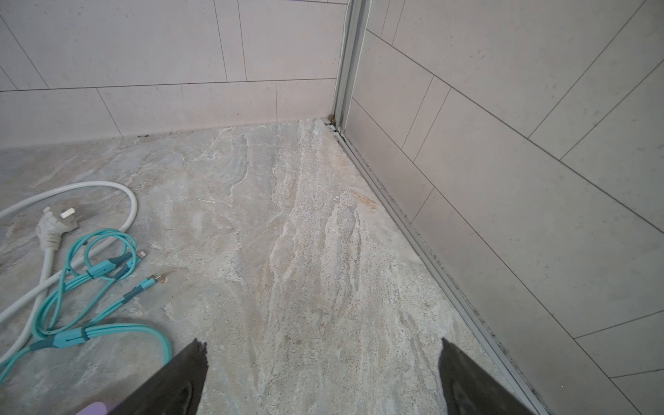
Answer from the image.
Prompt: fingertips to the white plug under 50 cm?
[1] Yes
[2] No
Response: [1] Yes

